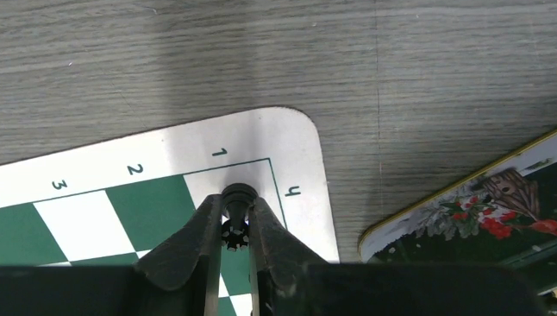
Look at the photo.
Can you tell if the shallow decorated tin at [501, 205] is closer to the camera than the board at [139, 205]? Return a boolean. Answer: true
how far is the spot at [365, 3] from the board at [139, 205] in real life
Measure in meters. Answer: From the board at [139, 205] to the spot at [365, 3] it is 0.121 m.
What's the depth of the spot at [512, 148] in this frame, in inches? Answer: In camera coordinates, the spot at [512, 148] has a depth of 6.0 in.
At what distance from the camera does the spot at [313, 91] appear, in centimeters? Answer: In camera coordinates, the spot at [313, 91] has a depth of 14.0 cm.
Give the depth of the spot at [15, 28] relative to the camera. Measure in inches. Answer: From the lens, the spot at [15, 28] is about 4.9 in away.
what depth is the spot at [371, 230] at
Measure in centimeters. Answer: The distance from the camera to the spot at [371, 230] is 17.0 cm.
